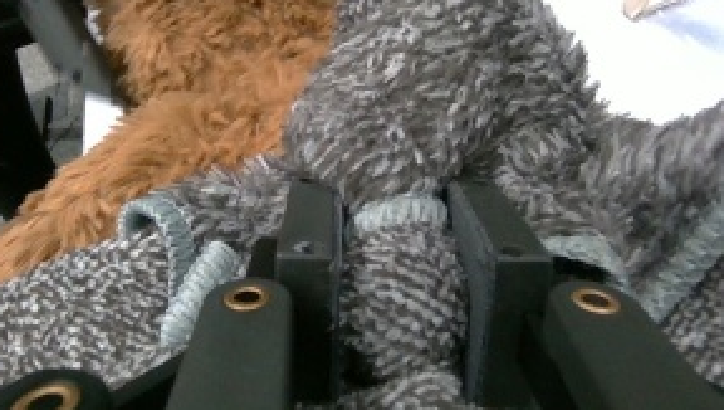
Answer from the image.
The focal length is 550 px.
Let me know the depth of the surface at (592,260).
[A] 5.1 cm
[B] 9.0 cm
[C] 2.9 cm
B
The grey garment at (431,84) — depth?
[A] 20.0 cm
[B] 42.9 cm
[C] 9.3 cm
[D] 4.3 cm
C
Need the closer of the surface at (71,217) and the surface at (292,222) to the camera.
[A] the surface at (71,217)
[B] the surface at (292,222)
B
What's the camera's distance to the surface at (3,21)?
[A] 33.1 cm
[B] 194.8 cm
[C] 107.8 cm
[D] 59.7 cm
A
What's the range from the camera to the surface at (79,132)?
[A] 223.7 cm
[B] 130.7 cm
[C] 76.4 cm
B
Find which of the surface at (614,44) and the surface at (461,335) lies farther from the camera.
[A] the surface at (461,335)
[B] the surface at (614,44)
B
